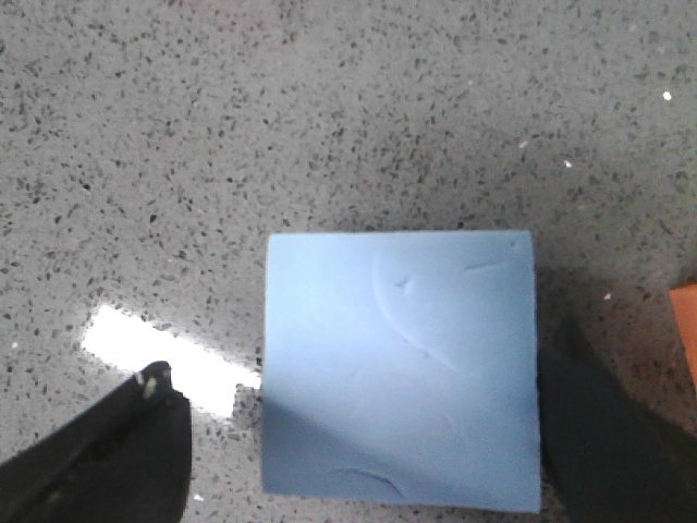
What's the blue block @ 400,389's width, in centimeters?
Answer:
Roughly 5.9 cm.
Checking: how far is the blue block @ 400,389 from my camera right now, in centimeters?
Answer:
Roughly 11.7 cm.
